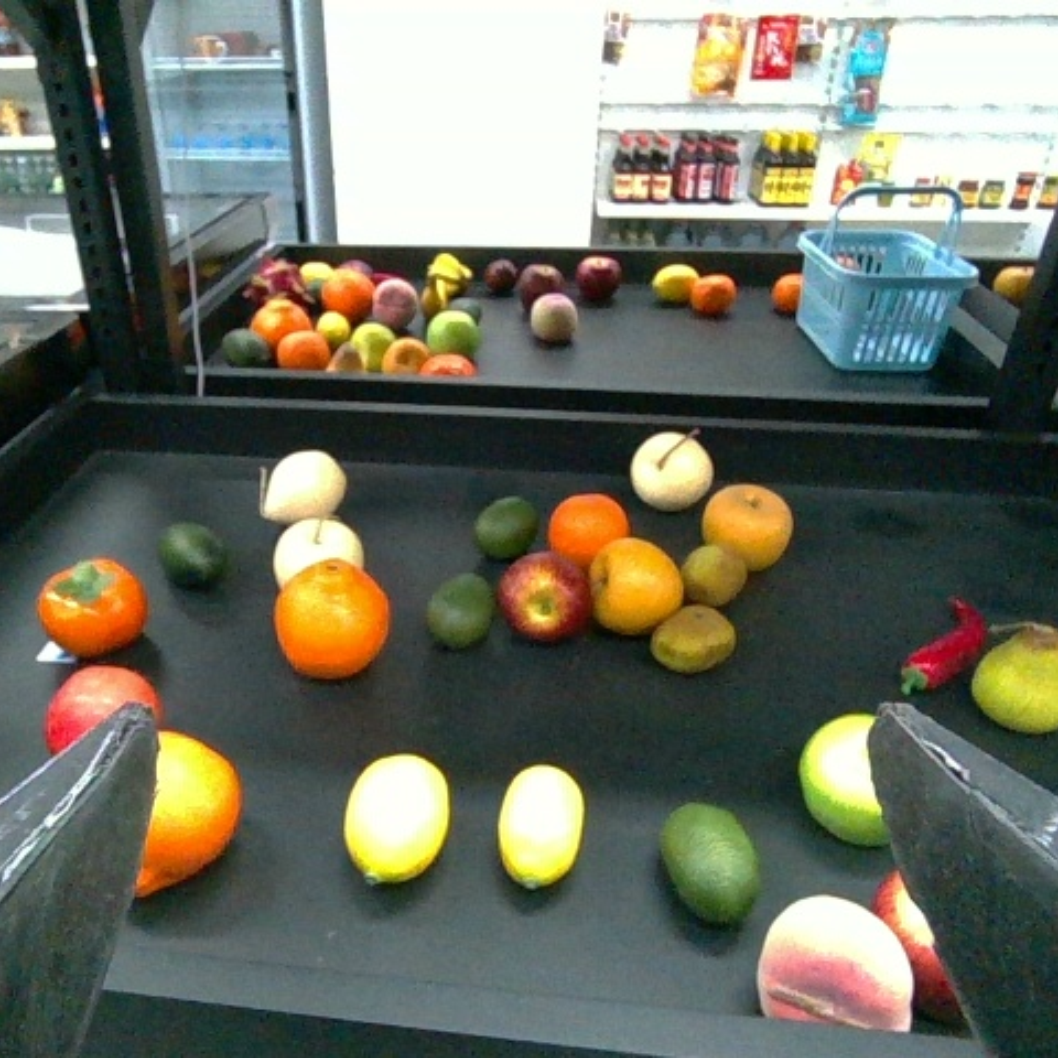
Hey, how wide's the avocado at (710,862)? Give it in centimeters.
Just about 5.7 cm.

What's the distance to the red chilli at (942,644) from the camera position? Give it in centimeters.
Around 72.7 cm.

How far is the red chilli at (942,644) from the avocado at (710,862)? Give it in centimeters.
roughly 34.6 cm

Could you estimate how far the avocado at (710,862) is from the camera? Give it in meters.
Looks like 0.522 m.

